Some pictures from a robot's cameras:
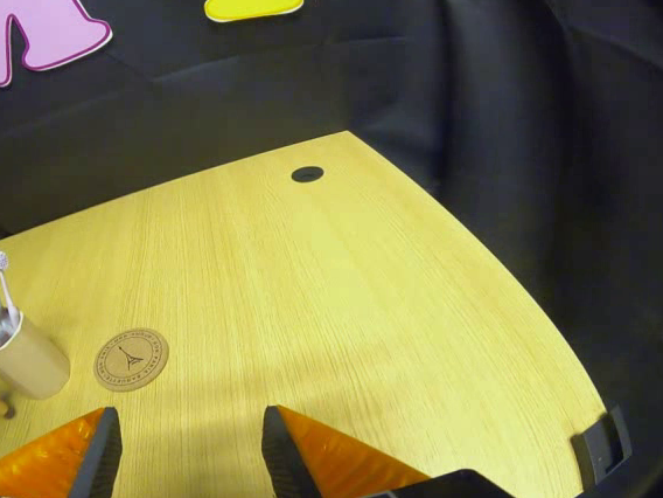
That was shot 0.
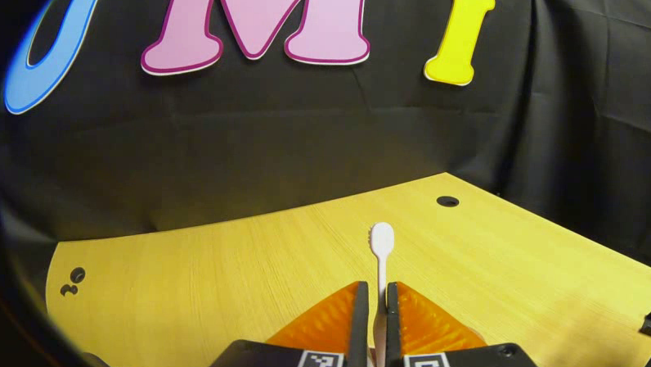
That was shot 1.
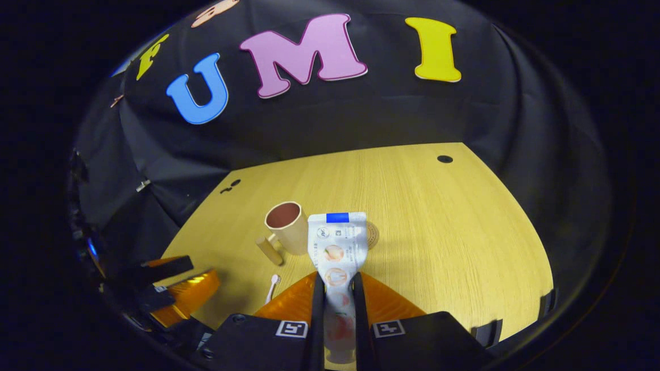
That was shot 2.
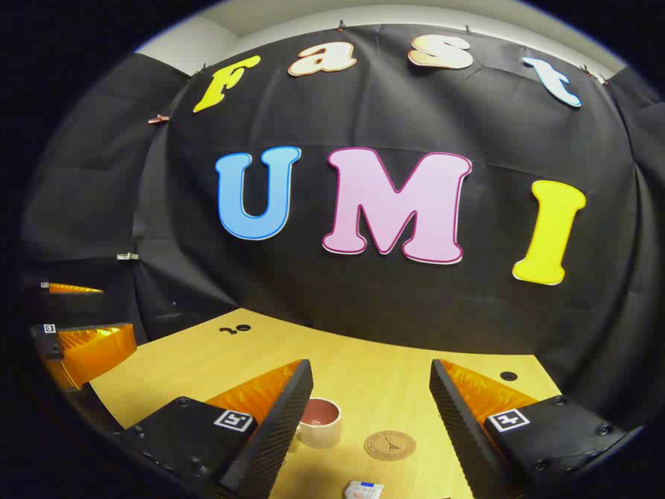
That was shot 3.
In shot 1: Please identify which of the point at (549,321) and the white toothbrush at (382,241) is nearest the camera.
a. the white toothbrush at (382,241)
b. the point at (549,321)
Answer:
a. the white toothbrush at (382,241)
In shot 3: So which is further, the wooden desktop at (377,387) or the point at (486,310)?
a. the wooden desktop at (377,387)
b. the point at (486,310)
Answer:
b. the point at (486,310)
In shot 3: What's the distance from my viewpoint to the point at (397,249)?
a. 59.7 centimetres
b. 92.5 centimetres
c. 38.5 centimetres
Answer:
a. 59.7 centimetres
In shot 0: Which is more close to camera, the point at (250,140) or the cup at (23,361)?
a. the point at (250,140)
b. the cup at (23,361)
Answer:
b. the cup at (23,361)
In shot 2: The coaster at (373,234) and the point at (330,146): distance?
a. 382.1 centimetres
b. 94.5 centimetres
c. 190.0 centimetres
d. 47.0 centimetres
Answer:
d. 47.0 centimetres
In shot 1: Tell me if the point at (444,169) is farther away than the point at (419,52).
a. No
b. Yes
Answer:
b. Yes
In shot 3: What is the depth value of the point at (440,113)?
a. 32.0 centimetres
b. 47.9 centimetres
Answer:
b. 47.9 centimetres
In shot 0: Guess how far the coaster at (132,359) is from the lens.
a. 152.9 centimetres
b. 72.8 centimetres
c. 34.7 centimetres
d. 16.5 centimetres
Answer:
c. 34.7 centimetres
